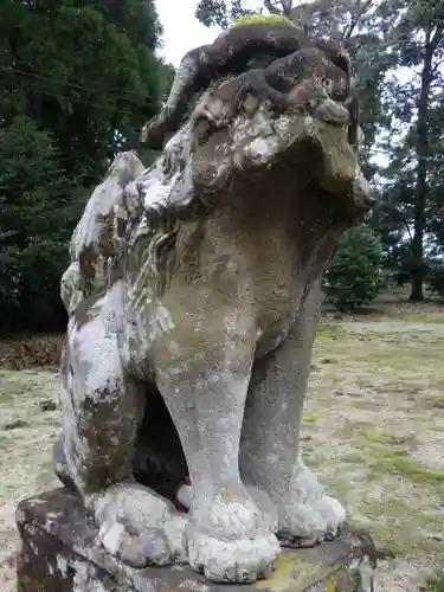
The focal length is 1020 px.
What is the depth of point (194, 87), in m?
1.43
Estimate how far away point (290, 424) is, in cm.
162.5
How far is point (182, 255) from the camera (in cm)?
144.9
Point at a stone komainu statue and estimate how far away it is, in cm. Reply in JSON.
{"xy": [211, 308], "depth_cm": 146.5}
